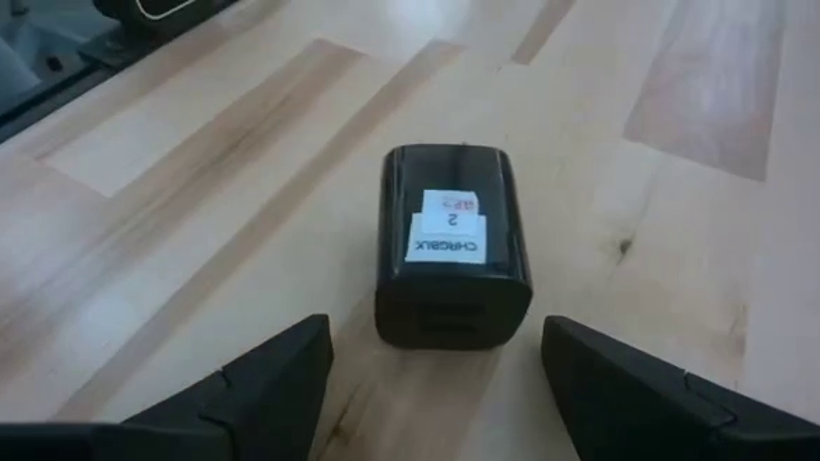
the small black charger block at (453,295) from gripper fingertips - 2.1 cm
